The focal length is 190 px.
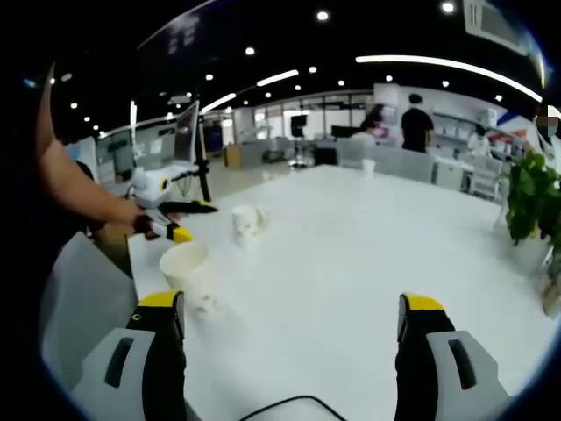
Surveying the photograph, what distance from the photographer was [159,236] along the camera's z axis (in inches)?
18.28

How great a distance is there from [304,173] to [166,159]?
5.85 m

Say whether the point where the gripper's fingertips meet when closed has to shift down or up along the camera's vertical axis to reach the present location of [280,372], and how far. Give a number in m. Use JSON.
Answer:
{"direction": "down", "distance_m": 0.128}

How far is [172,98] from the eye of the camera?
3935 mm

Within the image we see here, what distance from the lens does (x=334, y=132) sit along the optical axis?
5265 millimetres

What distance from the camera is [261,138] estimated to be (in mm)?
6019

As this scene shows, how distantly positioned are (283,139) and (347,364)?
248.41 inches

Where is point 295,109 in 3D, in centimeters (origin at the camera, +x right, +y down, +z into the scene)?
(26.8, -373.7, 583.2)

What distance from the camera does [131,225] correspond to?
0.893 ft

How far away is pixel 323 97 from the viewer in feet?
17.61

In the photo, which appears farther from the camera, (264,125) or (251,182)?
(264,125)

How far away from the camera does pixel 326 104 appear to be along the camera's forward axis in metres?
5.46

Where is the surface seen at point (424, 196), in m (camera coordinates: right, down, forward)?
(0.591, -0.075, 0.643)

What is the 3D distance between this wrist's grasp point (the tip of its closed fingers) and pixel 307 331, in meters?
0.13

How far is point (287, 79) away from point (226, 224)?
6.10 m

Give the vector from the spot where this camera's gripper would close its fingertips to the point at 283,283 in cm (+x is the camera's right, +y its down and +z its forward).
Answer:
(-1.9, 6.3, 17.4)

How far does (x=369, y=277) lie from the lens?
11.53 inches

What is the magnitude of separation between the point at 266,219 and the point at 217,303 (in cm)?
33.3

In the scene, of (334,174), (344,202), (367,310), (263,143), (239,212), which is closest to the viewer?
(367,310)

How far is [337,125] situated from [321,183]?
5316mm

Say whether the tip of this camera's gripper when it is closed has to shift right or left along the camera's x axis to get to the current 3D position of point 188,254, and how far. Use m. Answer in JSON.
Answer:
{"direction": "left", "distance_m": 0.151}

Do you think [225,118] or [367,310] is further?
[225,118]

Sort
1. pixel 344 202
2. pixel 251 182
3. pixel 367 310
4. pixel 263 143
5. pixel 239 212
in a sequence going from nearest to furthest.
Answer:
pixel 367 310 < pixel 239 212 < pixel 344 202 < pixel 251 182 < pixel 263 143

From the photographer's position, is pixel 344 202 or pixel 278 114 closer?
pixel 344 202

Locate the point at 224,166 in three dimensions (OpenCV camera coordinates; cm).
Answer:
(-208.4, -158.0, 569.5)

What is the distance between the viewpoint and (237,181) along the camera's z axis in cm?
418.6

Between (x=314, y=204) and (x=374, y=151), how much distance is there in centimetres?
74.7
